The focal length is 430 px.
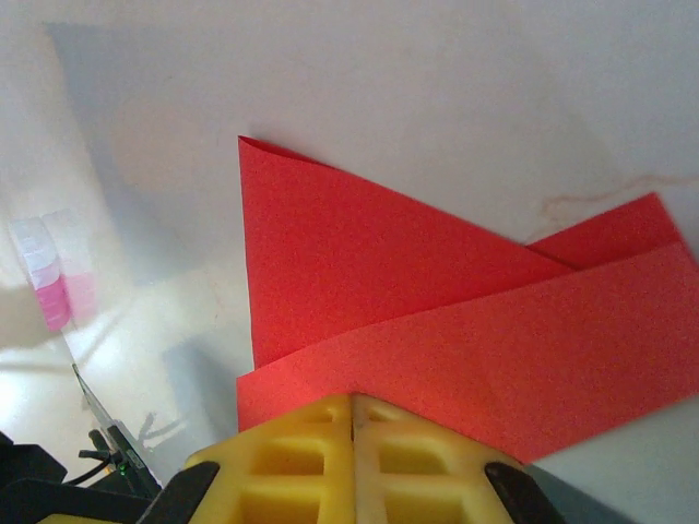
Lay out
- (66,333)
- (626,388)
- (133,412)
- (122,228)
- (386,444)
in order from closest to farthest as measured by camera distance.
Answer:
(626,388) → (386,444) → (122,228) → (133,412) → (66,333)

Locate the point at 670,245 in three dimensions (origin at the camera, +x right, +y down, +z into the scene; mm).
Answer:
(32, -2, 42)

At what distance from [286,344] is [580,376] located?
0.217ft

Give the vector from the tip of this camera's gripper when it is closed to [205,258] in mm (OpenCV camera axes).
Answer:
(-44, -35, 35)

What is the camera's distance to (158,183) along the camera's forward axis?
5.39 inches

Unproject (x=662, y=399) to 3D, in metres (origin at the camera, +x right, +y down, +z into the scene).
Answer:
(0.035, 0.015, 0.047)

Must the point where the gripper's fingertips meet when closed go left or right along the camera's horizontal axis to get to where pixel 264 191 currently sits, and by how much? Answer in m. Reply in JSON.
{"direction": "left", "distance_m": 0.018}

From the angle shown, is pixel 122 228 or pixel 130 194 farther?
pixel 122 228

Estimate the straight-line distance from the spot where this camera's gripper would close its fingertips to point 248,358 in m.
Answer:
0.05

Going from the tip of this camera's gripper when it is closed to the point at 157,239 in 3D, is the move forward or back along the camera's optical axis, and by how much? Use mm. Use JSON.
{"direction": "forward", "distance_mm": 64}

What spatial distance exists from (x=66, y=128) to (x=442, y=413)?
216 millimetres

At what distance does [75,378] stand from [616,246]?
2.655ft

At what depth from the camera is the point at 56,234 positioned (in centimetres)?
33.9

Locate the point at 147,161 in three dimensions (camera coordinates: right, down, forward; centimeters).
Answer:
(-6.4, -3.3, 13.7)

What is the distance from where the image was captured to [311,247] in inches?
3.29

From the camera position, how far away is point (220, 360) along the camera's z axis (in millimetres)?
153

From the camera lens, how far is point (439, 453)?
0.07m

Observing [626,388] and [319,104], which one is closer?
[626,388]

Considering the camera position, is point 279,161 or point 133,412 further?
point 133,412

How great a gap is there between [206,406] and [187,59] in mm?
144

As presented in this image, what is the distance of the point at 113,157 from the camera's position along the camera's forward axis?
0.16m

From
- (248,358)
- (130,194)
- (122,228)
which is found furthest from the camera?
(122,228)

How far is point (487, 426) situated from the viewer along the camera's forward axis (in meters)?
0.07

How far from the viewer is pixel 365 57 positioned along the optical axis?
61mm

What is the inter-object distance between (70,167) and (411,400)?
0.736 ft

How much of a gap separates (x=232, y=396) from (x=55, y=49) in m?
0.15

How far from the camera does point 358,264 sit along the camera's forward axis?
0.08 m
